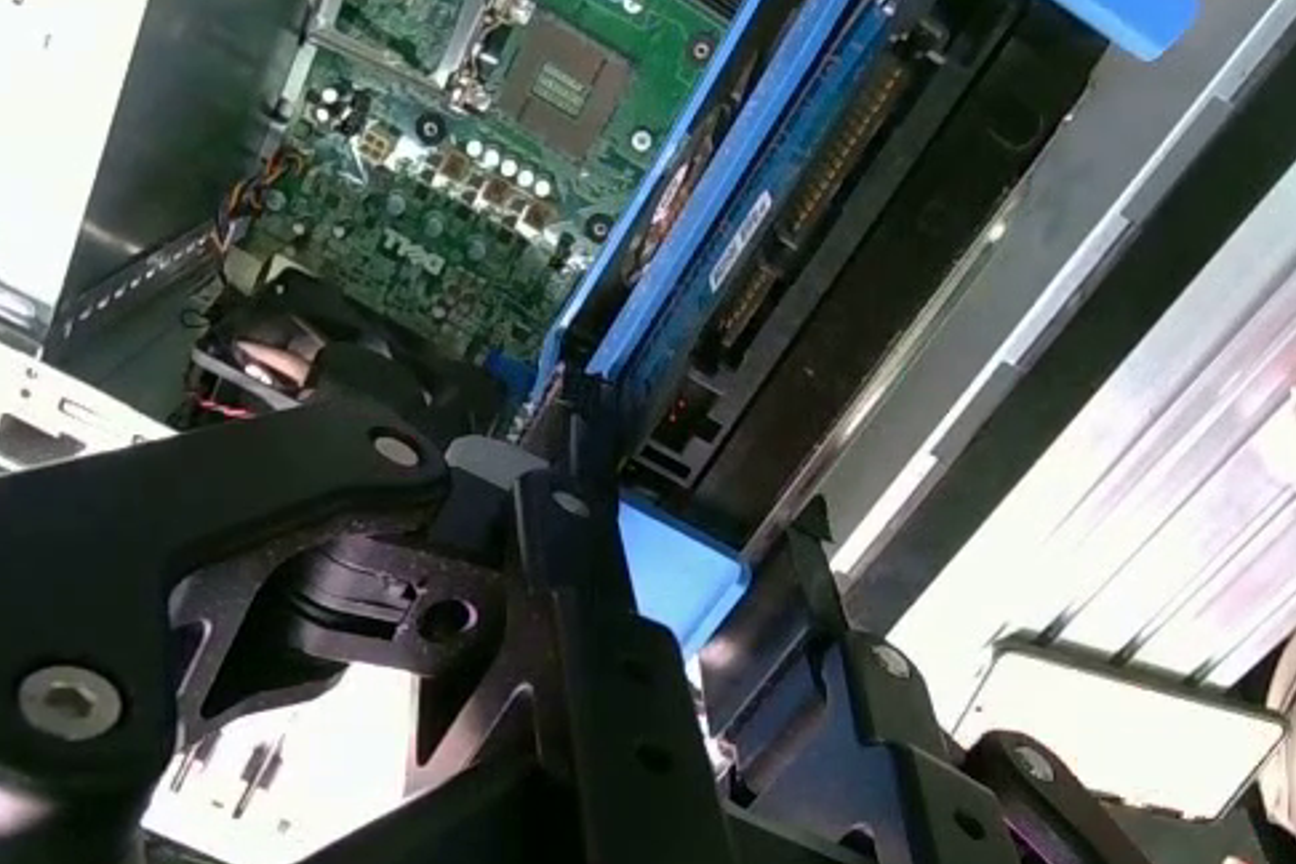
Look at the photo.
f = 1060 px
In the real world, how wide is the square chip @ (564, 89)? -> Maybe 4.2 centimetres.
